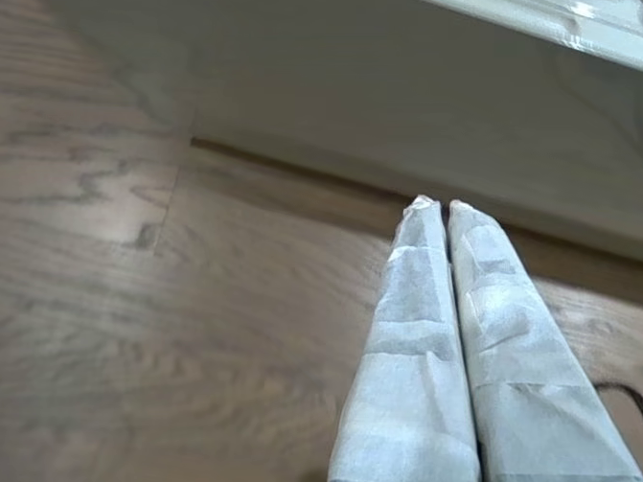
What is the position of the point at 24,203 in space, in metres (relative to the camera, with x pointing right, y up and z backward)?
(-0.398, 0.050, -0.887)

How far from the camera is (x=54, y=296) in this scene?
0.876 metres

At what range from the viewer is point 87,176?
2.934 feet

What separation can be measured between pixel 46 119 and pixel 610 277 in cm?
84.2

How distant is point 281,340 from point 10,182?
42.4 centimetres

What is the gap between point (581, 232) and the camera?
2.554 feet

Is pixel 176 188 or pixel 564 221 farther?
pixel 176 188

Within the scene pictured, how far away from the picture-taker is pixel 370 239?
0.893 meters

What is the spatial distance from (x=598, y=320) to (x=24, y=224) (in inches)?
32.54

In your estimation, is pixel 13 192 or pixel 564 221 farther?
pixel 13 192

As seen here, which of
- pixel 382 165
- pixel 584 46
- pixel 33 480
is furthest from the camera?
pixel 33 480

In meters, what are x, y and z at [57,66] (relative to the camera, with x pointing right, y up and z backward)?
(-0.361, 0.241, -0.907)

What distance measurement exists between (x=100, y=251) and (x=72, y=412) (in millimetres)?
218

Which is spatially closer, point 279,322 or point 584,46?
point 584,46

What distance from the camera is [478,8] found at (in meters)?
0.301

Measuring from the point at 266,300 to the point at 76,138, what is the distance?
13.54 inches

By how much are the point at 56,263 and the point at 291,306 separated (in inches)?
12.68

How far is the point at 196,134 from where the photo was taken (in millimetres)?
861

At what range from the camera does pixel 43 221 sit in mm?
886

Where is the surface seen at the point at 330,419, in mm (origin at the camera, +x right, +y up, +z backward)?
(13, -244, -849)

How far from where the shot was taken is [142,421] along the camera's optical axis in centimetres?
86.4

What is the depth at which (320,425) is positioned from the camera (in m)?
0.869

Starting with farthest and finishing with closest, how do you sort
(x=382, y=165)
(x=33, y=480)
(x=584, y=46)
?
(x=33, y=480)
(x=382, y=165)
(x=584, y=46)
